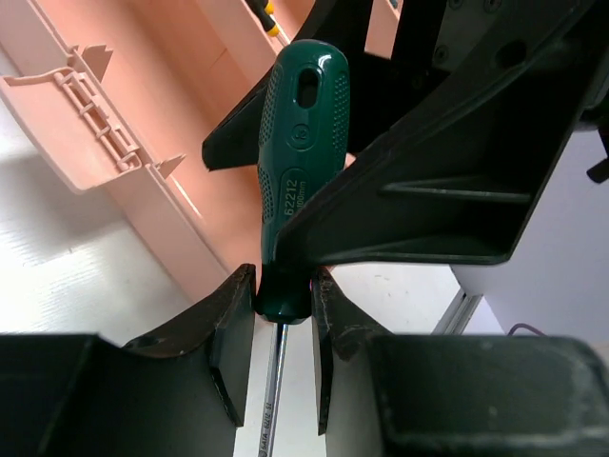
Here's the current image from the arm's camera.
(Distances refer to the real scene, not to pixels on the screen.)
Distance, the point at 548,47 to the point at 20,91? No need to be exact. Don't use digits.

Twelve inches

Which one is more in the foreground, the point at 317,29 or the point at 485,91?

The point at 485,91

Quick check: how far is the point at 317,29 from the point at 223,249? No need to be exact. Don't use digits.

Twelve inches

Which of these two is further from the camera: the point at 548,47, the point at 20,91?

The point at 20,91

For the log: distance between the point at 321,240 and the point at 251,81? No need to be exact. Don't use digits.

Twelve inches

